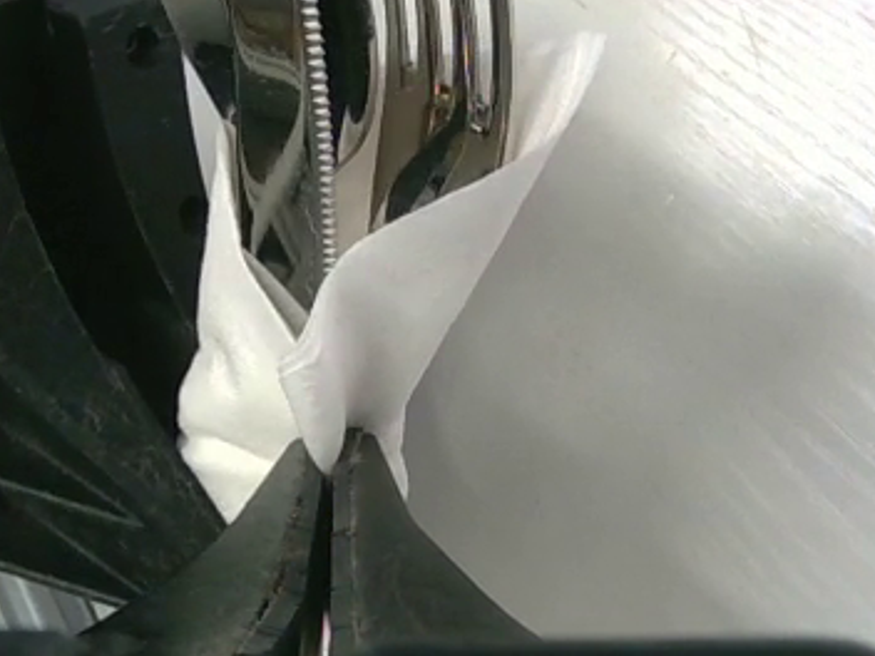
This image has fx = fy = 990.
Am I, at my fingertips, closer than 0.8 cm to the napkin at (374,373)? no
